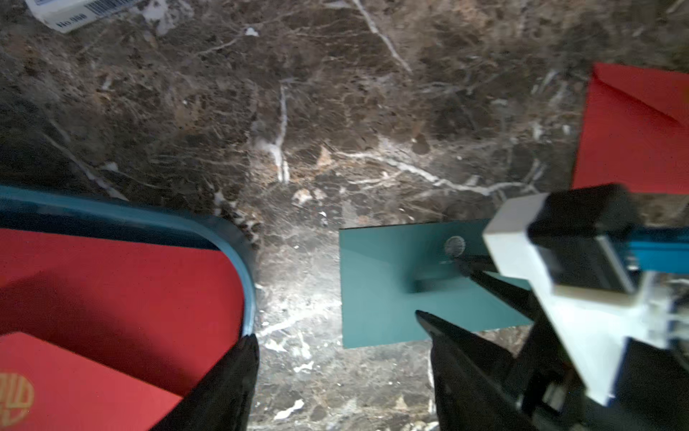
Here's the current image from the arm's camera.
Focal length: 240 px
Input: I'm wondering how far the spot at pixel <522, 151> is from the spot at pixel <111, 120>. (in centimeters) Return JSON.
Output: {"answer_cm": 34.5}
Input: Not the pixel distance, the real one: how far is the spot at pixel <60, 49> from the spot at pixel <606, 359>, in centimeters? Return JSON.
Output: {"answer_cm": 36.7}
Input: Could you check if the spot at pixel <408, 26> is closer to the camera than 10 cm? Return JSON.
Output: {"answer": false}
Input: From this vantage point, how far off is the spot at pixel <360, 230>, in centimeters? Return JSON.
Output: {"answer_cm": 21.7}
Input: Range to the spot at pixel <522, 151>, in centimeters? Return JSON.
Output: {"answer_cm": 22.6}
